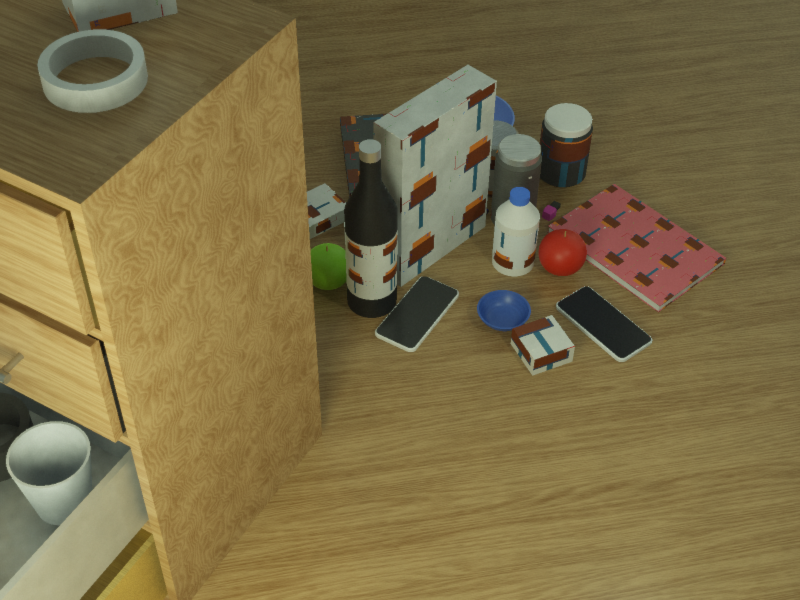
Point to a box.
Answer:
[542, 345]

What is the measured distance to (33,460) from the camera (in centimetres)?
135.9

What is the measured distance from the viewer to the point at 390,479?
162.6cm

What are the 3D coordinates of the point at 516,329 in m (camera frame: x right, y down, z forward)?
(0.170, 0.043, 1.768)

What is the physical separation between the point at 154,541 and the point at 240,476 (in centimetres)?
13.8

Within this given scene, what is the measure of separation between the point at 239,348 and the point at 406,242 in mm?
518

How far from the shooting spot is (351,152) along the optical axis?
206.8 centimetres

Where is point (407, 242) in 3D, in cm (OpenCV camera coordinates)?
(1.1, -8.6, 181.8)

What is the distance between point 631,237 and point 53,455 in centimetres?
98.8

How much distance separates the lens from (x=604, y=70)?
7.451 feet

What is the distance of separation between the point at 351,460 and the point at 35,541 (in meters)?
0.457

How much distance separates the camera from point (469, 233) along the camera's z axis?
6.379 ft

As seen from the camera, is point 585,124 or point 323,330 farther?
point 585,124

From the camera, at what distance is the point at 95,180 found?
1.021 meters

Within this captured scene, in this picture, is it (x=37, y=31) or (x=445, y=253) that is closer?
(x=37, y=31)

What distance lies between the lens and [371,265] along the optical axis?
1749 millimetres

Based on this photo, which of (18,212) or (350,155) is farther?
(350,155)

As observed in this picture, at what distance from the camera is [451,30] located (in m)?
2.358
